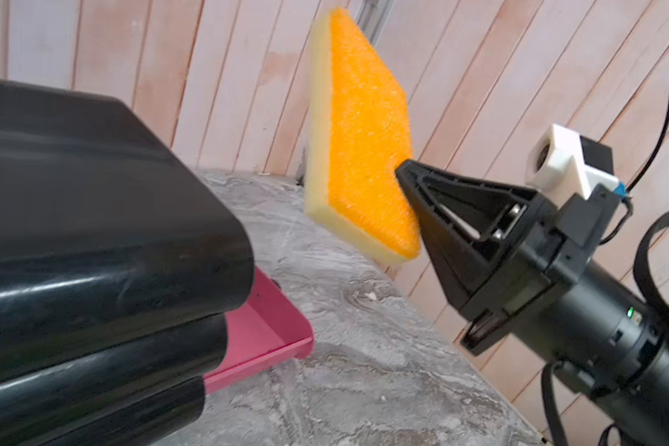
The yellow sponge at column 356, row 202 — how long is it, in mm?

122 mm

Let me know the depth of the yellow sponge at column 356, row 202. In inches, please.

7.5 in

